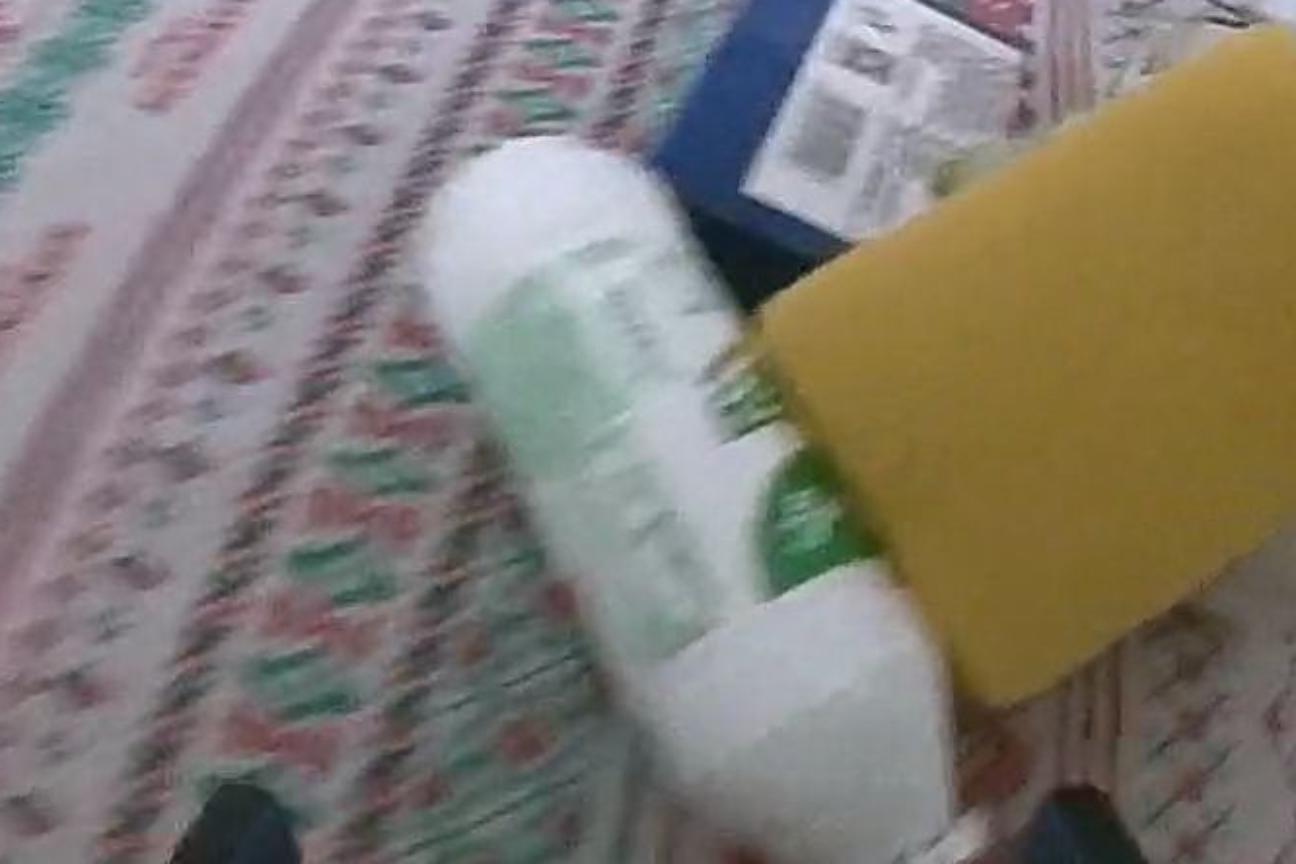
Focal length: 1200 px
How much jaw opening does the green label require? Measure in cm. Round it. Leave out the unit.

3

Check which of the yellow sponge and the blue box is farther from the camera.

blue box

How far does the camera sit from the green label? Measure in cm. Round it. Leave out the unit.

14

